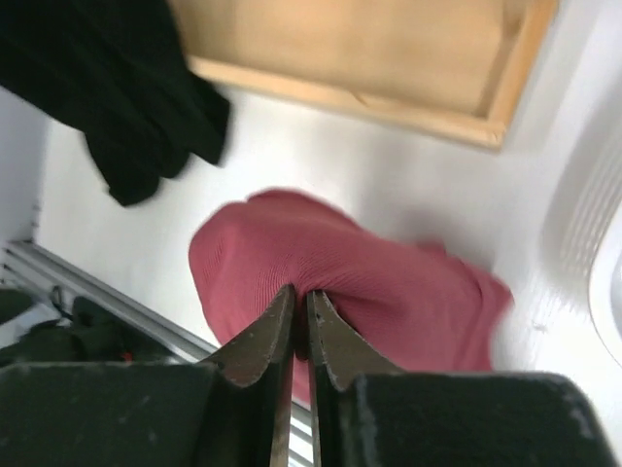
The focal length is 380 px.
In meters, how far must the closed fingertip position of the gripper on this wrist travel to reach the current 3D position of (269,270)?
0.015

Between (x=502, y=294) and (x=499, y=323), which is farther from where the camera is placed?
(x=499, y=323)

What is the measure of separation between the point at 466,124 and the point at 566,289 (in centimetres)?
16.2

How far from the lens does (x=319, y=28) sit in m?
0.385

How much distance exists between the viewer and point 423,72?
1.132ft

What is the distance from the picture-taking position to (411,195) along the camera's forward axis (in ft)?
1.192

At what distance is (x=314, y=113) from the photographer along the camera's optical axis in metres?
0.400

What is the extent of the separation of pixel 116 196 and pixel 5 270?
350 mm

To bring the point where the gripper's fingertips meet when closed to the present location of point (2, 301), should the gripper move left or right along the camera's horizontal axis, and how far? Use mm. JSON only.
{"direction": "left", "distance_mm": 165}

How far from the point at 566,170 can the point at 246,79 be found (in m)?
0.296

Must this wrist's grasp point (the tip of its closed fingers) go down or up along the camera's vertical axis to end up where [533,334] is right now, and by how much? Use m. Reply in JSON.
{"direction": "down", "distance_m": 0.064}

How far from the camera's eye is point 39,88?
41.9 cm

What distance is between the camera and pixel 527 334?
330 mm

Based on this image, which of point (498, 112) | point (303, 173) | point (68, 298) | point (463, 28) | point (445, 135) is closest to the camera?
point (498, 112)

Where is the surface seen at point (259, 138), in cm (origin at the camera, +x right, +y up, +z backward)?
(-5.8, 11.1, -43.1)

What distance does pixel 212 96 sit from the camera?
426 millimetres

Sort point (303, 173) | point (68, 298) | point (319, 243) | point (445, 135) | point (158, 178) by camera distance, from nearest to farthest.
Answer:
point (319, 243) → point (445, 135) → point (303, 173) → point (158, 178) → point (68, 298)

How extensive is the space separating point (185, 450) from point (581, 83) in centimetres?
37.8

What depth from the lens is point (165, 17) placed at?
38.4 cm

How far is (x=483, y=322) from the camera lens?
286 millimetres

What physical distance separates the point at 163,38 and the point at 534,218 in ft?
1.289

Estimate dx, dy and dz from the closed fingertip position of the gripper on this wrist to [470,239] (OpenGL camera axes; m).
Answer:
(0.149, 0.017, -0.195)

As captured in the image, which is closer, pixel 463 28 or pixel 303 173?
pixel 463 28

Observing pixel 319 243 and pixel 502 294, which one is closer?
pixel 319 243

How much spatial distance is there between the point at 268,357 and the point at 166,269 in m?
0.468

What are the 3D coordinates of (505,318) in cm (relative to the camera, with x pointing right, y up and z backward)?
(17.3, -7.3, -33.6)

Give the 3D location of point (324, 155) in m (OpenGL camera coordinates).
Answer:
(0.014, 0.085, -0.399)
